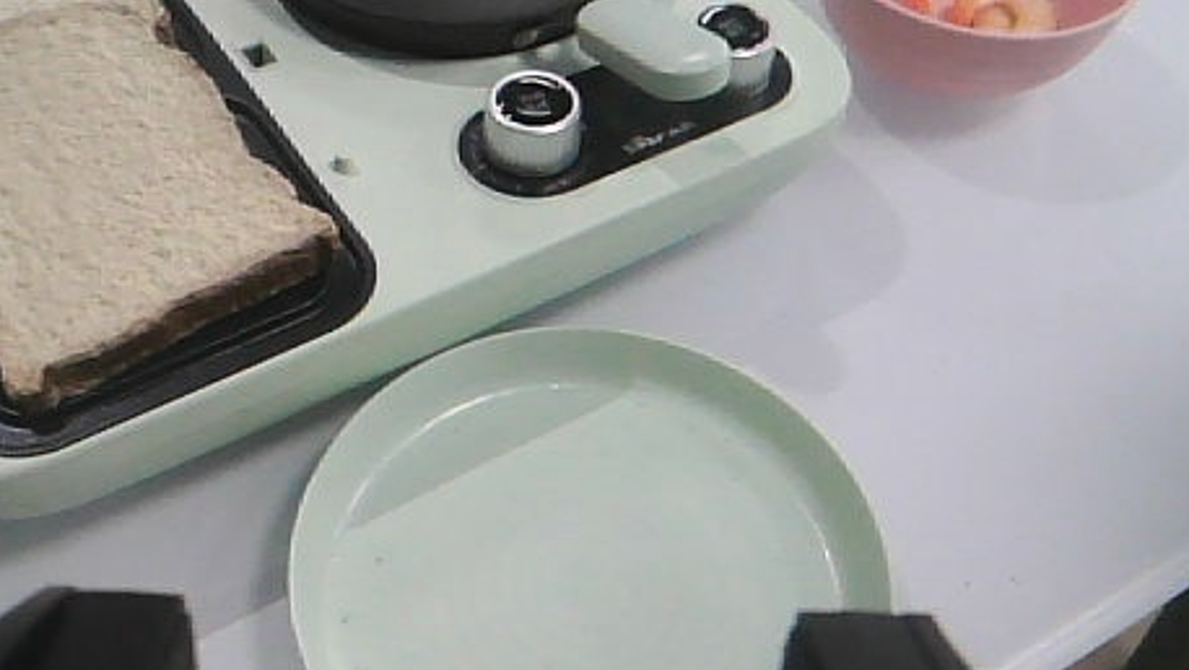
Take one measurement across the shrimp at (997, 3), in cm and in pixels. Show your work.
Real size ≈ 4.5 cm
Edges: (951, 3), (1052, 3)
Size in pixels = 1052 − 951 = 101 px
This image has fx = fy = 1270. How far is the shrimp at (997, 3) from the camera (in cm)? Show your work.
Depth = focal length × real size / size in pixels = 1270 × 4.5 / 101 = 56.6 cm
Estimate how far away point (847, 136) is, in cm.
54.1
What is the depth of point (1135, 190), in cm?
52.5
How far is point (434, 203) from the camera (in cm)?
42.6
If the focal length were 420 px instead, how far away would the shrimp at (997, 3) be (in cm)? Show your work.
Depth = focal length × real size / size in pixels = 420 × 4.5 / 101 = 18.7 cm
